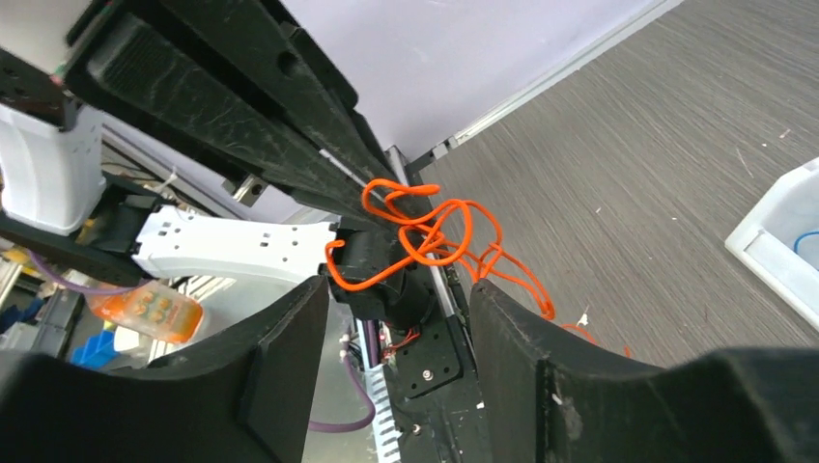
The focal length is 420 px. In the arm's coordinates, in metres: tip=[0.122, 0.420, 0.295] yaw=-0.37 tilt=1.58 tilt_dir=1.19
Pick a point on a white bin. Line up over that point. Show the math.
White bin: pixel (783, 217)
Going straight down, the gripper lands at: (581, 453)
Offset right in the image ≈ 0.192 m
Offset up in the image ≈ 0.122 m
Image right, in the arm's axes = (cos(yaw), sin(yaw)) = (cos(-0.37), sin(-0.37)) = (0.932, -0.362)
Image up, in the arm's axes = (-sin(yaw), cos(yaw)) = (0.362, 0.932)
Move = offset right × image right + offset up × image up = 0.192 × (0.932, -0.362) + 0.122 × (0.362, 0.932) = (0.223, 0.044) m
Goal = tip + move = (0.122, 0.420) + (0.223, 0.044) = (0.345, 0.464) m
Length of the move = √(0.223² + 0.044²) = 0.227 m
Lined up already (within 0.02 m)? 0.227 ≥ 0.02, so no
